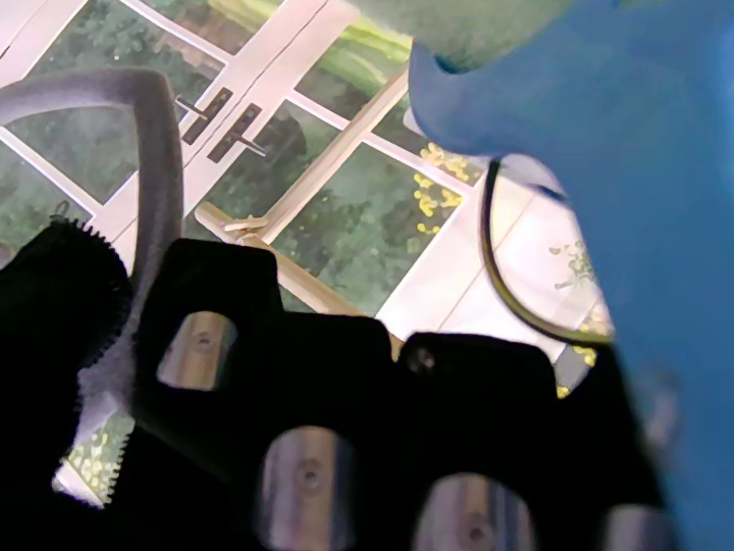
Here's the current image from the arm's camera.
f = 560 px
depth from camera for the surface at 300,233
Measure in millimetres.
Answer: The depth is 497 millimetres.
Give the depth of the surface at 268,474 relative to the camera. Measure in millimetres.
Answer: It's 65 millimetres away.
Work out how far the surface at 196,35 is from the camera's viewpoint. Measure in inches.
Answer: Its depth is about 23.0 inches.
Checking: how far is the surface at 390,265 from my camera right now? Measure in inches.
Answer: 19.2 inches from the camera.
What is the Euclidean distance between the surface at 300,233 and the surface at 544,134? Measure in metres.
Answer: Approximately 0.426 metres.
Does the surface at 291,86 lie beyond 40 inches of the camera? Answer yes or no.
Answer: no
